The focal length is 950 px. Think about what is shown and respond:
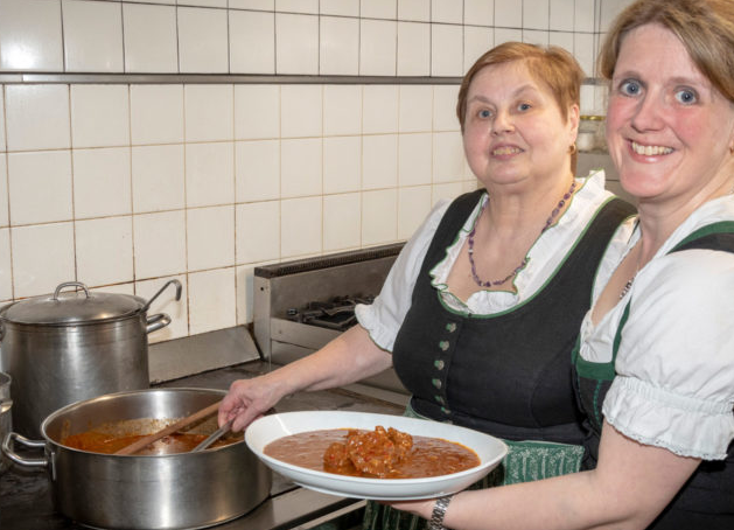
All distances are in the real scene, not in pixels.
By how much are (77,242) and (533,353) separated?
115 centimetres

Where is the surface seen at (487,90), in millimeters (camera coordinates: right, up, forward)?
(200, 290, 1568)

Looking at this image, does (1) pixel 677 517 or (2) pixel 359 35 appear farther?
(2) pixel 359 35

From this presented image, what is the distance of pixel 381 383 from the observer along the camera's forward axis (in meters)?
2.15

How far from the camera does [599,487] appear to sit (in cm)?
102

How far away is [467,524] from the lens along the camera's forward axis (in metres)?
1.13

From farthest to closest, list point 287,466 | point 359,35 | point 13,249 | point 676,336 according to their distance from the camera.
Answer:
point 359,35 → point 13,249 → point 287,466 → point 676,336

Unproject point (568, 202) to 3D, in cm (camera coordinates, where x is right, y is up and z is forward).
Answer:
(33, 10, 155)

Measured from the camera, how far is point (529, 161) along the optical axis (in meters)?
1.54

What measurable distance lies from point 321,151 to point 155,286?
2.04 ft

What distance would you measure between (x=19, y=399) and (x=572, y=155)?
3.72ft

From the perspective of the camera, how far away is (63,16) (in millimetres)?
2017

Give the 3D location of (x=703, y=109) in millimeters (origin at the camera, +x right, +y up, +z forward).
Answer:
(371, 172, 1040)

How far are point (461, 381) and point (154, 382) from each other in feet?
3.25

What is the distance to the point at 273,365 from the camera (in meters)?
2.42

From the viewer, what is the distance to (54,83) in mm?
2025

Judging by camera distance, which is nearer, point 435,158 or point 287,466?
point 287,466

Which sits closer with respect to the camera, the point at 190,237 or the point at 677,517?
the point at 677,517

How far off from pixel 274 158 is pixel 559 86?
1.07m

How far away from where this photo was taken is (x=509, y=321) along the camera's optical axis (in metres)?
1.46

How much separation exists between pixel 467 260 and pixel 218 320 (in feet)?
3.21

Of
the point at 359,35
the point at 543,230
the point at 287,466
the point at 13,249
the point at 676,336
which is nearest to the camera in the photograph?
the point at 676,336

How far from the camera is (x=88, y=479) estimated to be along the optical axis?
144 cm
